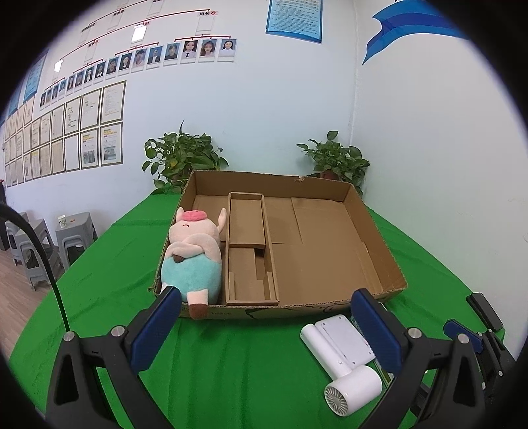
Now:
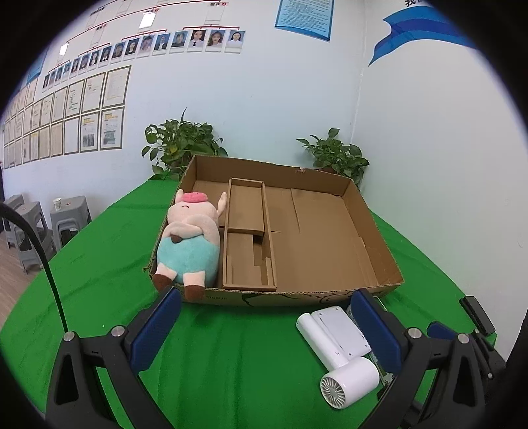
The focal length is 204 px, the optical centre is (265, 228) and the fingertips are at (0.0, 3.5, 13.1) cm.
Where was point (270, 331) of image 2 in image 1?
[274, 343]
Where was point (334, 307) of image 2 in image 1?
[338, 316]
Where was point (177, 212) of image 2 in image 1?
[178, 231]
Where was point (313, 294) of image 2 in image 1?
[315, 305]
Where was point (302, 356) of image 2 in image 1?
[307, 365]
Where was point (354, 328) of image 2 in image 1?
[357, 336]
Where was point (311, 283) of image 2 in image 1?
[315, 295]
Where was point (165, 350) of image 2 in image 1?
[174, 366]
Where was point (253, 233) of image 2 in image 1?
[255, 247]
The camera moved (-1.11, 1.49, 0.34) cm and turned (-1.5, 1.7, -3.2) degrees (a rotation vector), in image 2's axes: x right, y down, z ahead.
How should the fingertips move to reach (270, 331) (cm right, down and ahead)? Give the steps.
Same point in image 1: (274, 343)
Lens distortion: too large to triangulate
Depth ~ 28.5 cm
Right of the camera ~ 0.8 cm
Down from the camera ~ 15.8 cm
From the fingertips = (right, down, depth) - fingertips = (0.8, 15.8, 28.5) - (0.0, 3.5, 13.1) = (0.8, 12.3, 15.4) cm
Between the fingers? no
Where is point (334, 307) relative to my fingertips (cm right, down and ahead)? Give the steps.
Same point in image 1: (338, 316)
Lens distortion: too large to triangulate
Depth ~ 32.2 cm
Right of the camera ~ 12.1 cm
Down from the camera ~ 13.7 cm
From the fingertips = (right, down, depth) - fingertips = (12.1, 13.7, 32.2) - (0.0, 3.5, 13.1) = (12.1, 10.2, 19.1) cm
Between the fingers? no
